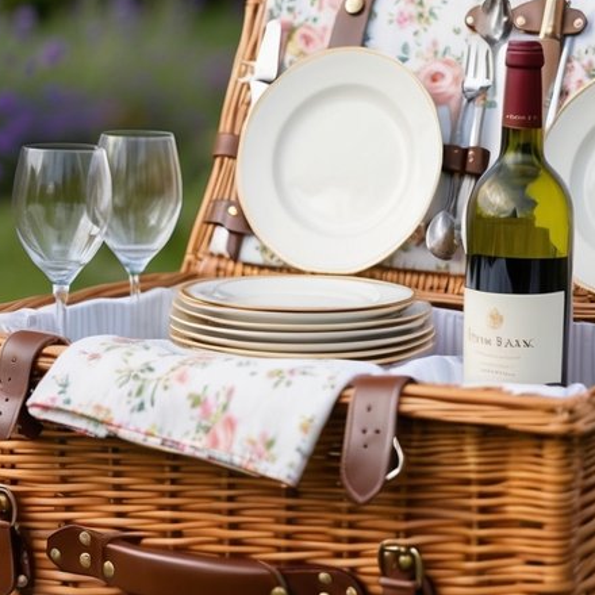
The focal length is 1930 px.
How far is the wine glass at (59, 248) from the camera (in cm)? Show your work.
Opposite edges: (60, 145), (60, 336)
Physical size across the view ~ 24.3 cm
Apparent size = 336 - 145 = 191 px
Distance = focal length * physical size / apparent size = 1930 * 24.3 / 191 = 245.5 cm
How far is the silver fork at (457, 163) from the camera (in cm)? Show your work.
Opposite edges: (490, 47), (441, 262)
Physical size across the view ~ 30.7 cm
Apparent size = sqrt((490 - 441)**2 + (262 - 47)**2) = 221 px
Distance = focal length * physical size / apparent size = 1930 * 30.7 / 221 = 268.1 cm
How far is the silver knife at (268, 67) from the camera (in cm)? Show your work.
Opposite edges: (280, 19), (251, 105)
Physical size across the view ~ 13.6 cm
Apparent size = sqrt((280 - 251)**2 + (105 - 19)**2) = 91 px
Distance = focal length * physical size / apparent size = 1930 * 13.6 / 91 = 288.4 cm
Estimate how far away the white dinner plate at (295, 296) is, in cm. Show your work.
Opposite edges: (178, 293), (413, 293)
Physical size across the view ~ 30.7 cm
Apparent size = 413 - 178 = 235 px
Distance = focal length * physical size / apparent size = 1930 * 30.7 / 235 = 252.1 cm
